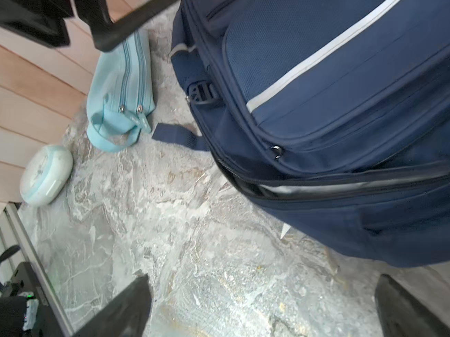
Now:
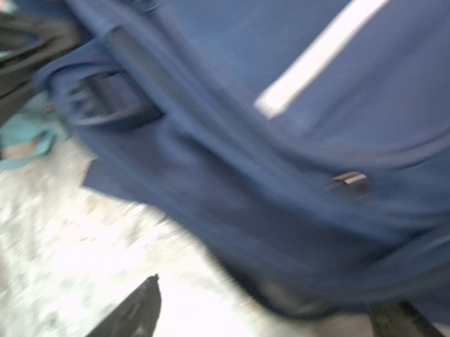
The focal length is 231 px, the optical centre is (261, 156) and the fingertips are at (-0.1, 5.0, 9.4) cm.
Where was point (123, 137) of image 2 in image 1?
[206, 112]
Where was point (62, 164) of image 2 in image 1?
[147, 150]
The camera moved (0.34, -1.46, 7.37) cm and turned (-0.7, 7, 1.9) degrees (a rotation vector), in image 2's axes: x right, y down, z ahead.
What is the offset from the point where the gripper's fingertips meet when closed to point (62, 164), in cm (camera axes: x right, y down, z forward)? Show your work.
Match in image 1: (147, 150)
Lens distortion: small
With the camera's turn undone = (147, 150) rotated by (0.7, -7, -1.9) degrees = (109, 151)
Shift in x = 109 − 62 = 47 px
Pixels from centre = 109 − 261 = -152 px
Depth = (focal length × move right − pixels from centre × move ahead) / shift = (231 × 0.34 − (-152) × 7.37) / 47 = (78.54 − (-1120.24)) / 47 = 1198.78 / 47 = 25.5 cm
Right of the camera = (x − centre x) × depth / focal length = (62 − 261) × 25.5 / 231 = -22.0 cm
Down from the camera = (y − centre y) × depth / focal length = (164 − 156) × 25.5 / 231 = 0.9 cm
Offset = (right, down, depth) − fingertips = (-22.0, 0.9, 25.5) − (-0.1, 5.0, 9.4) = (-21.9, -4.1, 16.1) cm
If I closed now, would that point be between the fingertips? no
